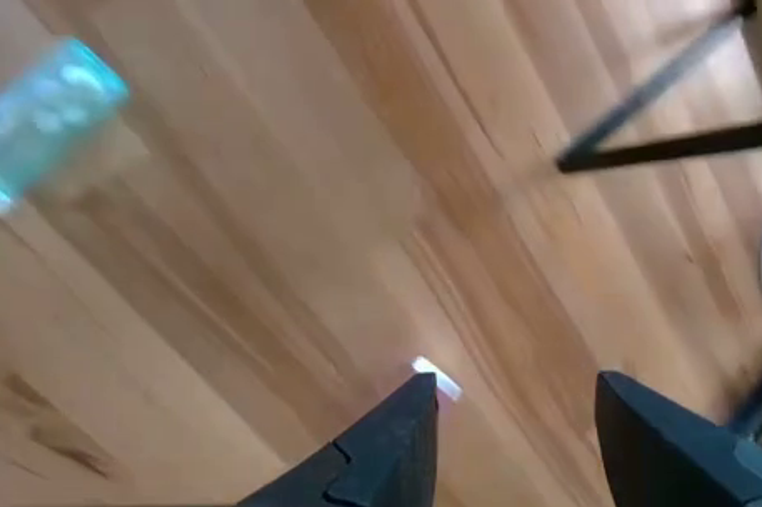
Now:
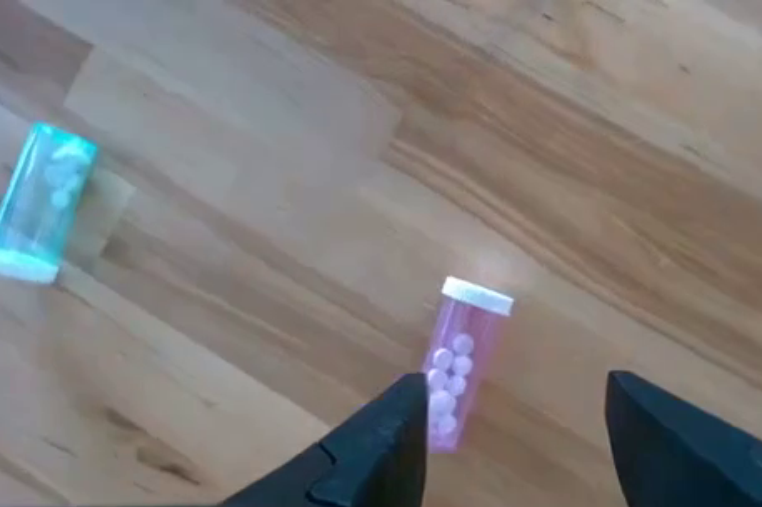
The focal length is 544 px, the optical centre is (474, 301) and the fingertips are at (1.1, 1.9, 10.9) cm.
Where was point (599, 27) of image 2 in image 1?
[567, 217]
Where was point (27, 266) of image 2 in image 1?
out of view
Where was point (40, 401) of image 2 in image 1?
out of view
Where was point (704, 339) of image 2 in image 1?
[545, 446]
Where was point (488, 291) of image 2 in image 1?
[444, 376]
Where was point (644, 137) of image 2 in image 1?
[562, 302]
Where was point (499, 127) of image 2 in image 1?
[484, 254]
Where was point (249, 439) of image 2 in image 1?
[182, 441]
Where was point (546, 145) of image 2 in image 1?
[507, 281]
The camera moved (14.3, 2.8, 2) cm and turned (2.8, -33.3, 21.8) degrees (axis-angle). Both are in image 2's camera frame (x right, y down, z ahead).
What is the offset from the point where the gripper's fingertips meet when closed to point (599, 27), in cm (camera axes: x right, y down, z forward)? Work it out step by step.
In image 1: (567, 217)
Lens distortion: small
Without the rotation = (567, 217) rotated by (-2.8, 33.3, -21.8) degrees = (915, 112)
Disparity in x = 915 − 599 = 316 px
Pixels from centre = 915 − 474 = 441 px
Depth = (focal length × move right − pixels from centre × move ahead) / disparity = (544 × 14.3 − 441 × 2) / 316 = (7779.2 − 882) / 316 = 6897.2 / 316 = 21.8 cm
Right of the camera = (x − centre x) × depth / focal length = (599 − 474) × 21.8 / 544 = 5.0 cm
Down from the camera = (y − centre y) × depth / focal length = (27 − 301) × 21.8 / 544 = -11.0 cm
From the fingertips = (right, down, depth) − fingertips = (5.0, -11.0, 21.8) − (1.1, 1.9, 10.9) = (3.9, -12.9, 10.9) cm
Between the fingers? no
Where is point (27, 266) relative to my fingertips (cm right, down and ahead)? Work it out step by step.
In image 1: out of view, so can't triangulate
Depth by eye ≈ 22.2 cm
Right of the camera ≈ -18.5 cm
Down from the camera ≈ -1.5 cm
From the fingertips = (right, down, depth) − fingertips = (-18.5, -1.5, 22.2) − (1.1, 1.9, 10.9) = (-19.6, -3.4, 11.3) cm
Between the fingers? no
